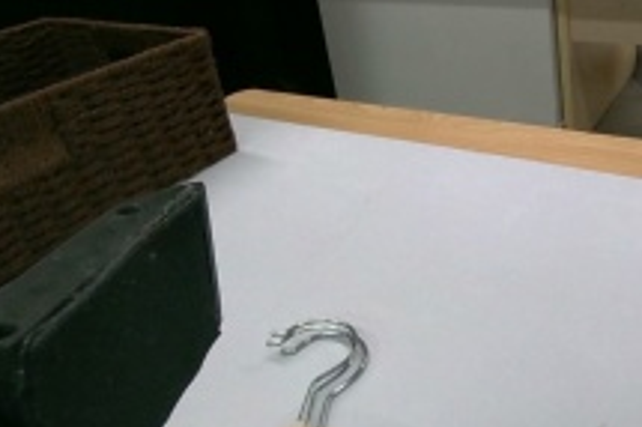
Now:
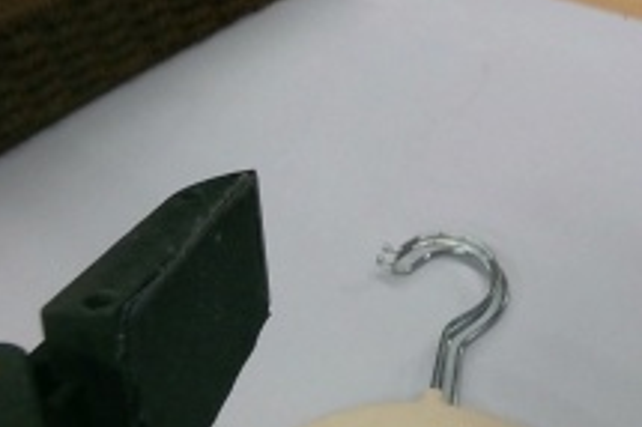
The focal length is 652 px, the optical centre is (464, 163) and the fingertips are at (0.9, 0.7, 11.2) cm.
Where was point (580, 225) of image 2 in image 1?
[428, 305]
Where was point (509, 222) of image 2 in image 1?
[375, 309]
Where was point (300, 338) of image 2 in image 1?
[206, 410]
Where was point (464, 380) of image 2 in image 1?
[330, 420]
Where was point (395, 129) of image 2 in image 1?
[292, 253]
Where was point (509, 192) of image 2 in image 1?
[375, 288]
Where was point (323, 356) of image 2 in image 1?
[222, 417]
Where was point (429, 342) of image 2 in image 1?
[303, 397]
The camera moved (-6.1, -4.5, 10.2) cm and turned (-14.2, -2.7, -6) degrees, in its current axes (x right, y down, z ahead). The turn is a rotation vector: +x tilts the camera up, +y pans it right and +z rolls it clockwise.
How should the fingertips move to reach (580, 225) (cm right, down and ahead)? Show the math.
Match in image 1: (428, 305)
Lens distortion: small
With the camera's turn undone = (428, 305) rotated by (14.2, 2.7, 6) degrees = (453, 139)
Disparity in x = 453 - 580 = -127 px
Pixels from centre = 453 - 464 = -11 px
Depth = (focal length * move right - pixels from centre * move ahead) / disparity = (652 * (-6.1) - (-11) * 10.2) / (-127) = (-3977.2 - (-112.2)) / (-127) = -3865 / (-127) = 30.4 cm
Right of the camera = (x - centre x) * depth / focal length = (580 - 464) * 30.4 / 652 = 5.4 cm
Down from the camera = (y - centre y) * depth / focal length = (225 - 163) * 30.4 / 652 = 2.9 cm
Offset = (right, down, depth) - fingertips = (5.4, 2.9, 30.4) - (0.9, 0.7, 11.2) = (4.5, 2.2, 19.2) cm
Is that point where the fingertips would close? no
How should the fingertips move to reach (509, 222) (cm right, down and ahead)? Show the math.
Match in image 1: (375, 309)
Lens distortion: small
With the camera's turn undone = (375, 309) rotated by (14.2, 2.7, 6) degrees = (402, 137)
Disparity in x = 402 - 509 = -107 px
Pixels from centre = 402 - 464 = -62 px
Depth = (focal length * move right - pixels from centre * move ahead) / disparity = (652 * (-6.1) - (-62) * 10.2) / (-107) = (-3977.2 - (-632.4)) / (-107) = -3344.8 / (-107) = 31.3 cm
Right of the camera = (x - centre x) * depth / focal length = (509 - 464) * 31.3 / 652 = 2.2 cm
Down from the camera = (y - centre y) * depth / focal length = (222 - 163) * 31.3 / 652 = 2.8 cm
Offset = (right, down, depth) - fingertips = (2.2, 2.8, 31.3) - (0.9, 0.7, 11.2) = (1.3, 2.1, 20.1) cm
Is that point where the fingertips would close? no
